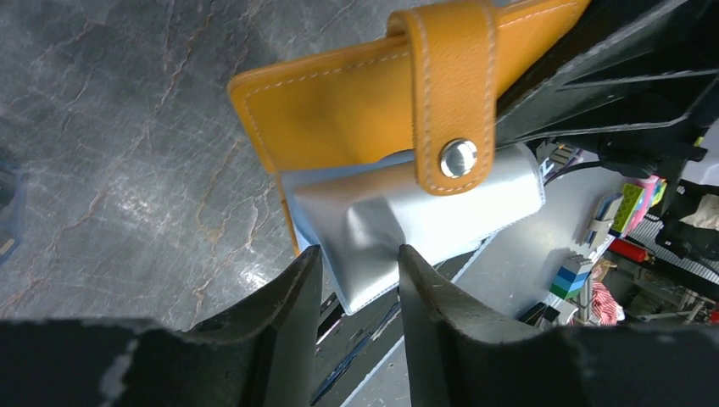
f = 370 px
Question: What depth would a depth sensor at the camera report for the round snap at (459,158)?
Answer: 8.9 cm.

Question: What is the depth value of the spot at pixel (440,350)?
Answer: 6.8 cm.

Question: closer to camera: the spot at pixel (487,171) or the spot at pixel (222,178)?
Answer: The spot at pixel (487,171).

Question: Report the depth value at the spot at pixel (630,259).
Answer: 351.0 cm.

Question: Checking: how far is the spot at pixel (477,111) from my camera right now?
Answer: 8.6 cm.

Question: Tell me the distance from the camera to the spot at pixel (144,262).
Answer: 23.0 cm.

